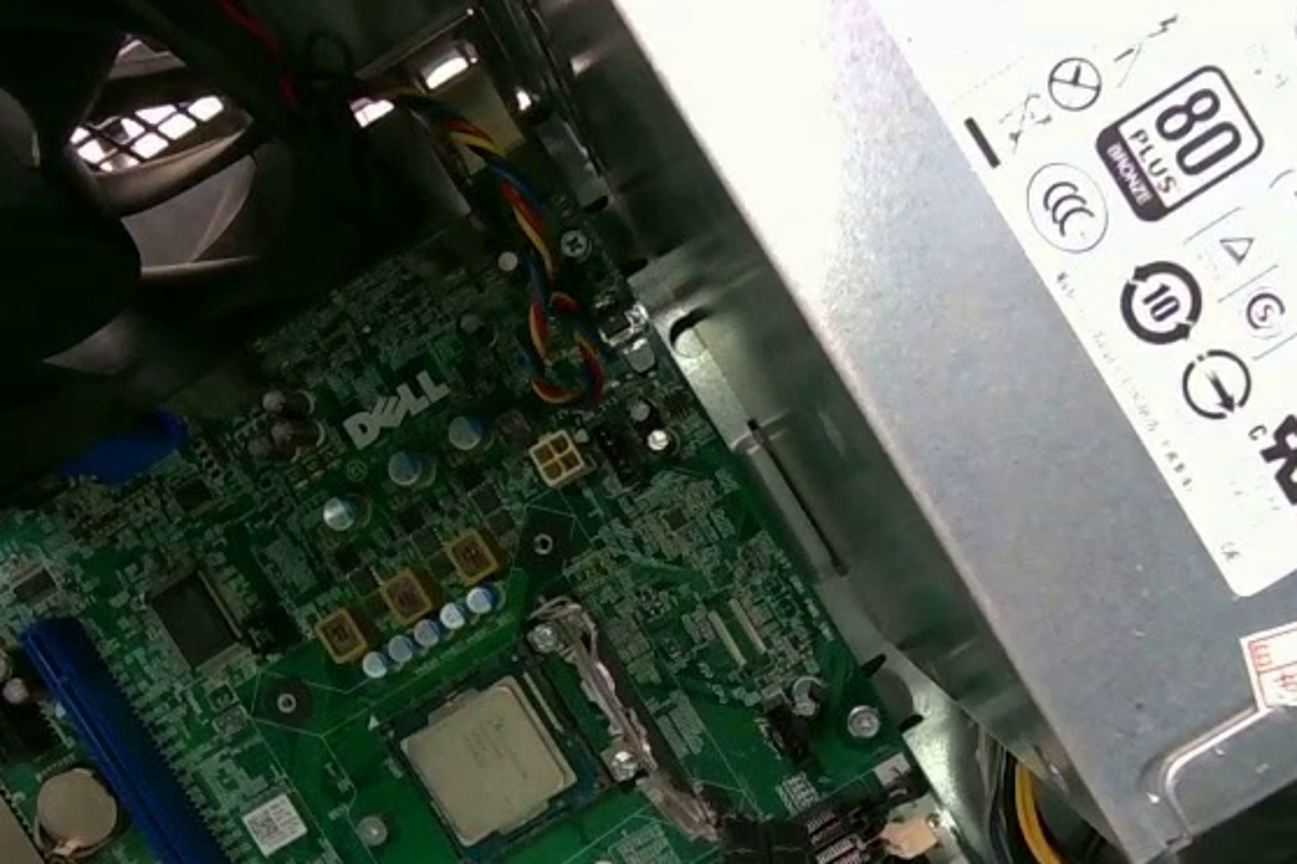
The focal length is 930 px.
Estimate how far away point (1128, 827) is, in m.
0.08
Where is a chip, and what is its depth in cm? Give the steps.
Location: (192, 615)
Endpoints: (172, 583), (218, 656)
Apparent size = sqrt((218 - 172)**2 + (656 - 583)**2) = 86 px
Physical size ~ 2.1 cm
Depth = focal length * physical size / apparent size = 930 * 2.1 / 86 = 22.7 cm
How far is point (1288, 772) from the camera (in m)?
0.08
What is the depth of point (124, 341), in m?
0.17
